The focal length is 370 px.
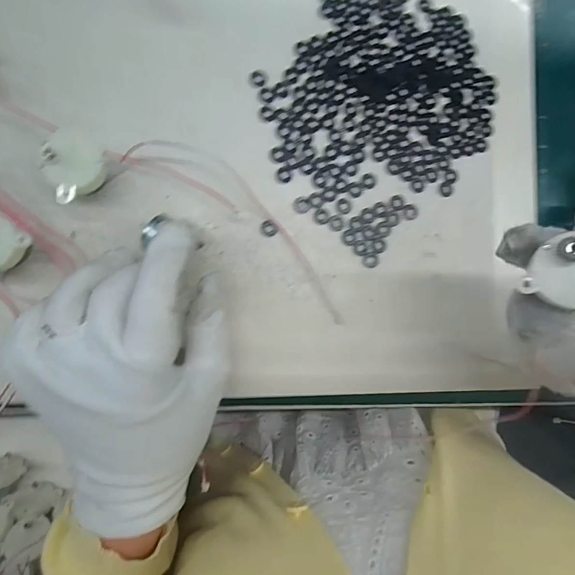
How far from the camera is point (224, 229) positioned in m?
0.236

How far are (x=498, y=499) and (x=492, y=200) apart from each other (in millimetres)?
190

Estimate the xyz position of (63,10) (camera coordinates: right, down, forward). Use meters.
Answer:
(-0.135, -0.167, 0.224)

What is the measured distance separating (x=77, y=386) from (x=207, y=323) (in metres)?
0.065

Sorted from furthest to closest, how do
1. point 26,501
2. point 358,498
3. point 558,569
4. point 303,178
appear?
1. point 26,501
2. point 303,178
3. point 358,498
4. point 558,569

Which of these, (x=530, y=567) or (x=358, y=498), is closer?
(x=530, y=567)

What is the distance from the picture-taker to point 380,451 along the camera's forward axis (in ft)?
0.822

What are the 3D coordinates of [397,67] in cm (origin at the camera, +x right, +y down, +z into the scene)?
(7.6, -15.3, 25.4)

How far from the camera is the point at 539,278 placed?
158 mm

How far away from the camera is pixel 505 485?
7.95 inches

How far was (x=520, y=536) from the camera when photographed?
6.71 inches

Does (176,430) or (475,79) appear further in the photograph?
(475,79)

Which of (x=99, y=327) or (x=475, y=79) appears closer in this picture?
(x=99, y=327)

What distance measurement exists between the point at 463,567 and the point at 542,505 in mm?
63

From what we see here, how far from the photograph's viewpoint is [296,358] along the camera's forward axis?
23.8 centimetres

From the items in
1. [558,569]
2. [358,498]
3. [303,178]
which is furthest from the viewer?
[303,178]

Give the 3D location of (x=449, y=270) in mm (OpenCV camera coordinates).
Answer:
(112, -12, 256)

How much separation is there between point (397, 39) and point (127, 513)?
1.102 ft

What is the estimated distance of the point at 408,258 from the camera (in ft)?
0.832

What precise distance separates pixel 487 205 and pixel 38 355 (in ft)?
0.952

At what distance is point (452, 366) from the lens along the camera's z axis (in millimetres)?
251

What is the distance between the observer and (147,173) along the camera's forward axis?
22.7cm

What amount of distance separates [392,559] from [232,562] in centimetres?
7.8
